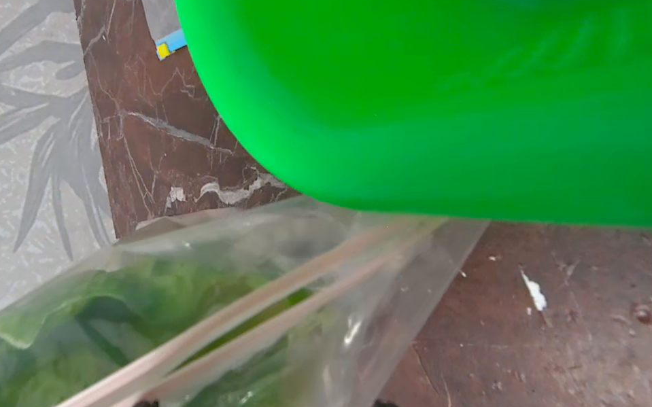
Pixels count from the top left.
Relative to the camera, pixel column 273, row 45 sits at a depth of 11.8 cm.
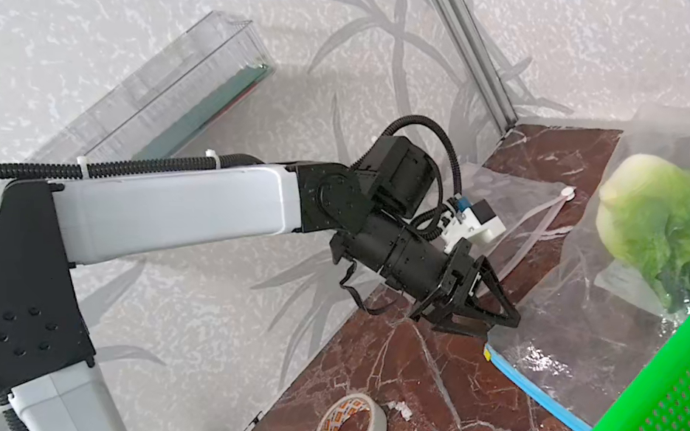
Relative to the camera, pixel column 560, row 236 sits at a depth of 60.1 cm.
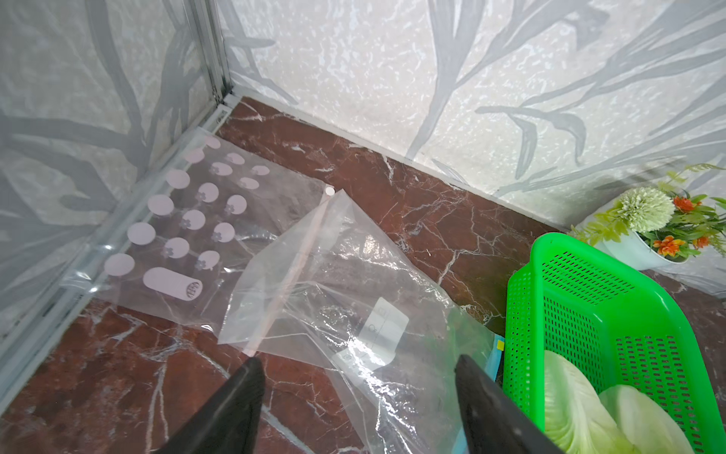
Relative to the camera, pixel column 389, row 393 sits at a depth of 32.5 cm.
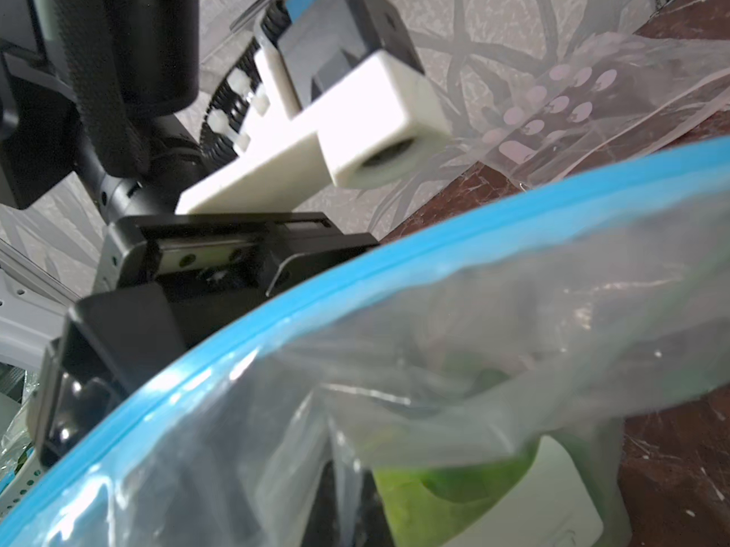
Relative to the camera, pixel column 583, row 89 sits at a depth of 48.2 cm.
